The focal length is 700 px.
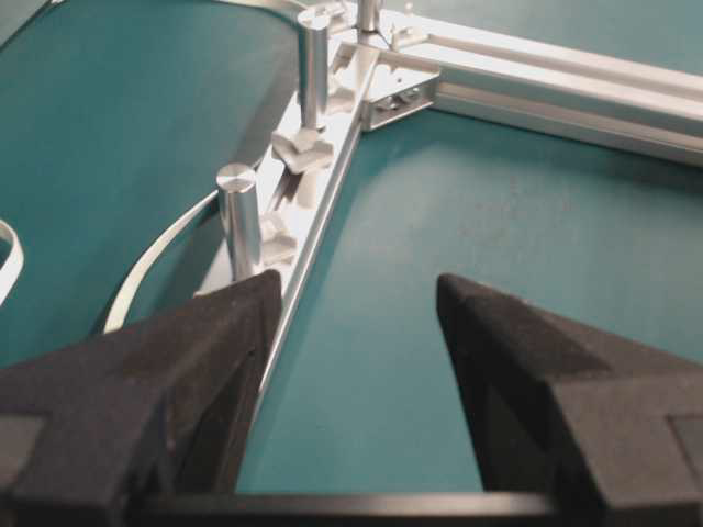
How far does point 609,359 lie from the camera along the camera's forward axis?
0.334 ft

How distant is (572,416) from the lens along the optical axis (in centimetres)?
8.9

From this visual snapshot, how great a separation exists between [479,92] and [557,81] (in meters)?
0.03

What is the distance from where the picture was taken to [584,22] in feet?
1.21

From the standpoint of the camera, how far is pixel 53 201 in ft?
0.93

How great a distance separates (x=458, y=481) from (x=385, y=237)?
0.328 ft

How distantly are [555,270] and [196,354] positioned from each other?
207mm

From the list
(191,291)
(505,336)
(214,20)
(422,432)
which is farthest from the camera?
(214,20)

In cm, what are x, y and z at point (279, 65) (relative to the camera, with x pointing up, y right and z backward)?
(9.4, -2.9, -33.8)

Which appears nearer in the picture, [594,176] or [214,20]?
[594,176]

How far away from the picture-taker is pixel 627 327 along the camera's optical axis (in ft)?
0.86

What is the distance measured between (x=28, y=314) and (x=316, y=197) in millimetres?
113

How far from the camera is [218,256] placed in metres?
0.23

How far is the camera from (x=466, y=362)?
141 millimetres

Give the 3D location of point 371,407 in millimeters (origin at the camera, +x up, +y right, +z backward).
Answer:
(-51, 11, -238)

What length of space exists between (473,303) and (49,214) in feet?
0.67

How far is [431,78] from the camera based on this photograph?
0.30m

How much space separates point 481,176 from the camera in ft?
0.99

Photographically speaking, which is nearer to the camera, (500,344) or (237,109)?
(500,344)

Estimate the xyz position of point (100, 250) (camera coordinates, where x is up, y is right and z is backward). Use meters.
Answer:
(0.003, -0.093, -0.271)

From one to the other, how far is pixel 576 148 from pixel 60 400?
0.28 m

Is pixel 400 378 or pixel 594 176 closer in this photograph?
pixel 400 378

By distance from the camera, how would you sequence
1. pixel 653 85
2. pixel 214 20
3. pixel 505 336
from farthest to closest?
1. pixel 214 20
2. pixel 653 85
3. pixel 505 336
